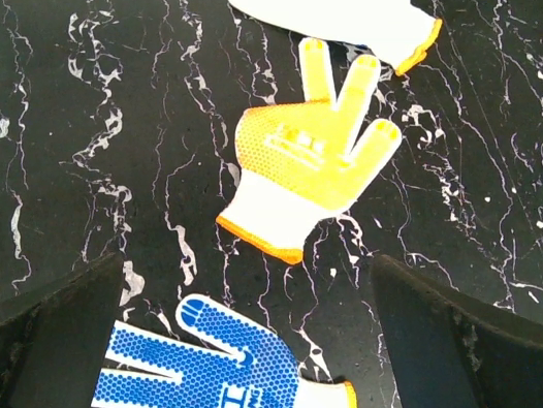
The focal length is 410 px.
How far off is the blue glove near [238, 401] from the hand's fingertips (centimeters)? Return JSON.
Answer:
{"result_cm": 20.4}
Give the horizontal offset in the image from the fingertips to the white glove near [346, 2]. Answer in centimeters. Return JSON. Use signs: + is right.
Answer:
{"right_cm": 9.7}
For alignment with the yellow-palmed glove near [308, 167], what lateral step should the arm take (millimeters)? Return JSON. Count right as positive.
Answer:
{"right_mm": 50}
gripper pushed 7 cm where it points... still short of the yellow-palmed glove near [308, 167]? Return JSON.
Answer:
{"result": true}
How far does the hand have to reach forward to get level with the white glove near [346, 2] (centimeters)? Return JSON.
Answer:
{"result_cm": 34.3}
